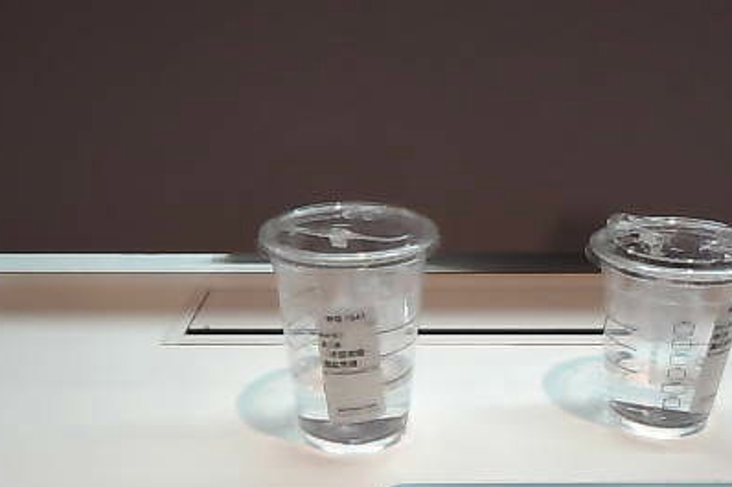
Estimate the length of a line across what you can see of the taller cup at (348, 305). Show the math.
True span ≈ 13.9 cm
Edges: (348, 203), (348, 451)
Span in pixels = 451 - 203 = 248 px
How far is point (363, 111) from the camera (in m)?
0.672
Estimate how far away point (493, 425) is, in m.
0.497
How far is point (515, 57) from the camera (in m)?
0.648
